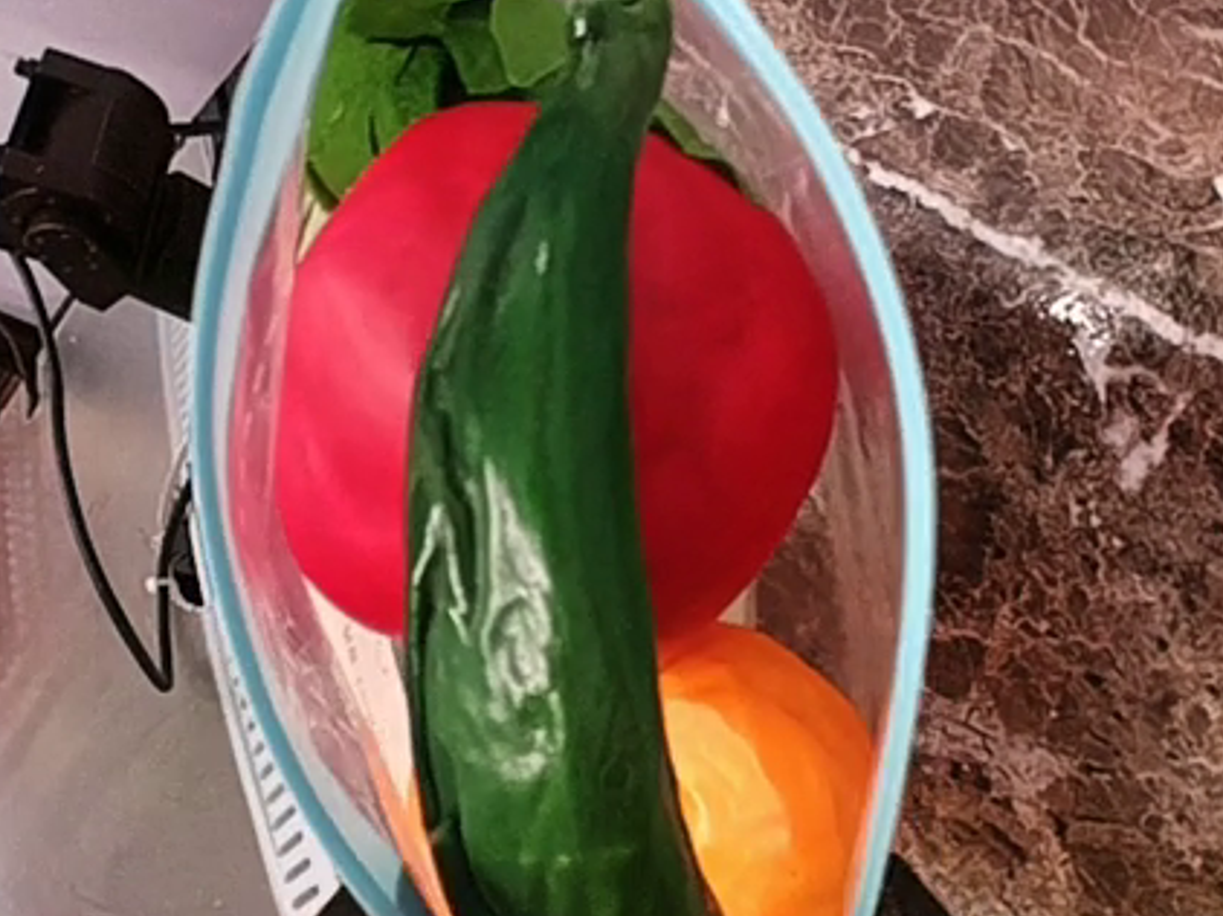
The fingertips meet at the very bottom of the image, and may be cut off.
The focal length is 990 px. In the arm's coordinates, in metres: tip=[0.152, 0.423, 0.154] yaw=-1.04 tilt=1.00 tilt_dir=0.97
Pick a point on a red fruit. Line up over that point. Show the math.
Red fruit: pixel (731, 326)
Spot straight below the gripper: (634, 902)
Error right in the picture ≈ 0.015 m
Error up in the picture ≈ 0.061 m
Picture right, in the arm's axes = (cos(yaw), sin(yaw)) = (cos(-1.04), sin(-1.04)) = (0.506, -0.862)
Picture up, in the arm's axes = (-sin(yaw), cos(yaw)) = (0.862, 0.506)
Move = error right × picture right + error up × picture up = 0.015 × (0.506, -0.862) + 0.061 × (0.862, 0.506) = (0.060, 0.018) m
Goal = tip + move = (0.152, 0.423) + (0.060, 0.018) = (0.212, 0.441) m
Distance to move = √(0.060² + 0.018²) = 0.063 m
Lined up before the move (within 0.02 m)? 0.063 ≥ 0.02, so no
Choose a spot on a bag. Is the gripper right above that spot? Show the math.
Bag: pixel (853, 598)
Spot straight below the gripper: (634, 902)
Error right in the picture ≈ -0.027 m (as if seen from straight overhead; perspective puts the point's pixel right of the landing spot)
Error up in the picture ≈ 0.059 m
Picture right, in the arm's axes = (cos(yaw), sin(yaw)) = (cos(-1.04), sin(-1.04)) = (0.506, -0.862)
Picture up, in the arm's axes = (-sin(yaw), cos(yaw)) = (0.862, 0.506)
Move = error right × picture right + error up × picture up = -0.027 × (0.506, -0.862) + 0.059 × (0.862, 0.506) = (0.037, 0.053) m
Goal = tip + move = (0.152, 0.423) + (0.037, 0.053) = (0.189, 0.476) m
Distance to move = √(0.037² + 0.053²) = 0.065 m
Lined up (within 0.02 m)? 0.065 ≥ 0.02, so no
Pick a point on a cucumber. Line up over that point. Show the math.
Cucumber: pixel (583, 905)
Spot straight below the gripper: (634, 902)
Error right in the picture ≈ 0.012 m (as if seen from straight overhead; perspective puts the point's pixel left of the landing spot)
Error up in the picture ≈ 0.002 m
Picture right, in the arm's axes = (cos(yaw), sin(yaw)) = (cos(-1.04), sin(-1.04)) = (0.506, -0.862)
Picture up, in the arm's axes = (-sin(yaw), cos(yaw)) = (0.862, 0.506)
Move = error right × picture right + error up × picture up = 0.012 × (0.506, -0.862) + 0.002 × (0.862, 0.506) = (0.008, -0.009) m
Goal = tip + move = (0.152, 0.423) + (0.008, -0.009) = (0.160, 0.414) m
Distance to move = √(0.008² + (-0.009)²) = 0.012 m
Lined up before the move (within 0.02 m)? 0.012 < 0.02, so yes
